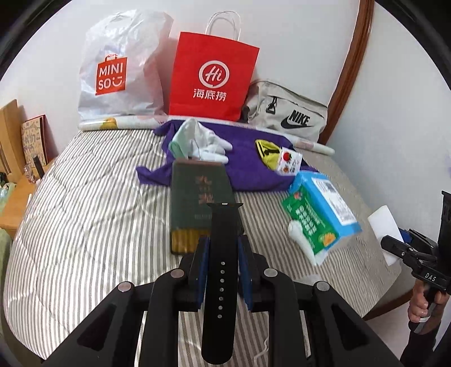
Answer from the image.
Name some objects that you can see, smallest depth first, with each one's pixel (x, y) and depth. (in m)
dark green book: [194, 184], 0.209 m
green snack packet: [319, 233], 0.244 m
blue box: [325, 198], 0.269 m
white glove: [192, 139], 0.318 m
purple cloth: [245, 171], 0.353 m
white tube: [150, 122], 0.382 m
red paper bag: [212, 75], 0.397 m
beige Nike bag: [270, 105], 0.490 m

